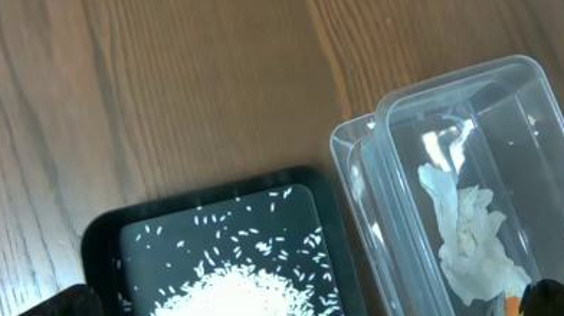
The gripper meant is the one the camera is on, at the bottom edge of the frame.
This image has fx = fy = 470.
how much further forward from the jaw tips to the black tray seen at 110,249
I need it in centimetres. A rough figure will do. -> 22 cm
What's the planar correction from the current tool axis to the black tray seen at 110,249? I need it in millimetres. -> left 155 mm, then down 162 mm
